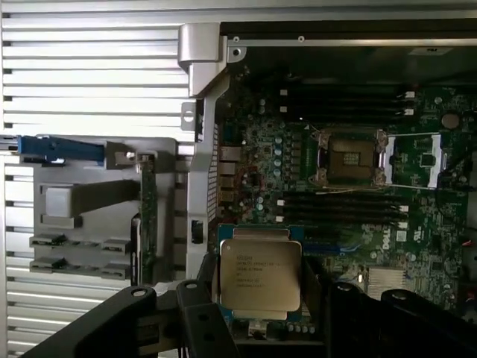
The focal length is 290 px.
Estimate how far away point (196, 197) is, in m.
0.239
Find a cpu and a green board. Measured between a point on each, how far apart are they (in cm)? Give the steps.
Cpu: pixel (258, 270), depth ≈ 13.6 cm
Green board: pixel (358, 223), depth ≈ 37.2 cm
Gap across the image ≈ 14.3 cm
Depth gap = 37.2 - 13.6 = 23.6 cm
Total distance = √(gap across the image² + depth gap²) = √(14.3² + 23.6²) = 27.6 cm
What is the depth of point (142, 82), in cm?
41.2
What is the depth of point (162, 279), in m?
0.408
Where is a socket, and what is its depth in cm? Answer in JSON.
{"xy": [351, 154], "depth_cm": 36.5}
